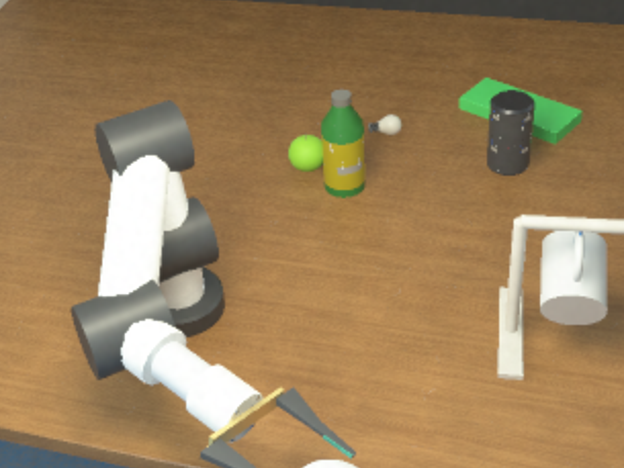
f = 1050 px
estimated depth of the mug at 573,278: 1.29 metres
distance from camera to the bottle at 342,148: 1.59 metres
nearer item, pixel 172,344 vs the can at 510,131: pixel 172,344
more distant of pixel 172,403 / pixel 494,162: pixel 494,162
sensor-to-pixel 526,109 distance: 1.60 metres
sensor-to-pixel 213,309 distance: 1.43 metres
